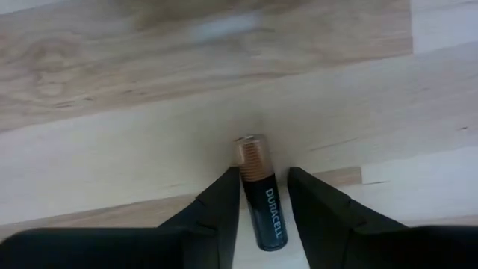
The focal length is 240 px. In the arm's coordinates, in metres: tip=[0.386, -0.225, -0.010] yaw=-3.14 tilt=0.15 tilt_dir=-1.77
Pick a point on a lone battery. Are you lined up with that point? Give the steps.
Lone battery: pixel (261, 196)
Spot straight below the gripper: (263, 178)
Error right in the picture ≈ -0.003 m
Error up in the picture ≈ 0.000 m
Picture right, in the arm's axes = (cos(yaw), sin(yaw)) = (cos(-3.14), sin(-3.14)) = (-1.000, -0.002)
Picture up, in the arm's axes = (-sin(yaw), cos(yaw)) = (0.002, -1.000)
Move = error right × picture right + error up × picture up = -0.003 × (-1.000, -0.002) + 0.000 × (0.002, -1.000) = (0.003, 0.000) m
Goal = tip + move = (0.386, -0.225) + (0.003, 0.000) = (0.389, -0.225) m
Distance to move = √(0.003² + 0.000²) = 0.003 m
Lined up (within 0.02 m)? 0.003 < 0.02, so yes
